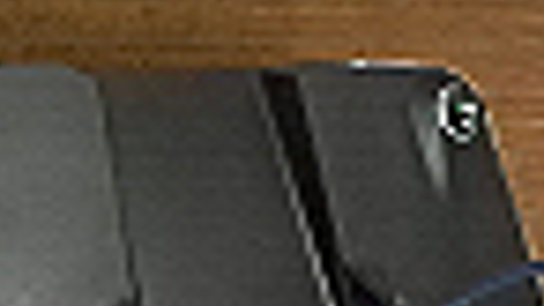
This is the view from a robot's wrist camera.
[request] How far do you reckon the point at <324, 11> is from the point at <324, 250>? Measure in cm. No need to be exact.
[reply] 43 cm
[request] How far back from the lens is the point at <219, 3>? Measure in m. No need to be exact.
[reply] 0.85 m
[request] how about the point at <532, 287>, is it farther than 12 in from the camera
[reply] yes
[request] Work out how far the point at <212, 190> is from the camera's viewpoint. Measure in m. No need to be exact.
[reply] 0.58 m
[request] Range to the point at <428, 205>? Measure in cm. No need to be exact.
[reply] 66 cm
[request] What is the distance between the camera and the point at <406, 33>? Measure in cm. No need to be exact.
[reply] 95 cm
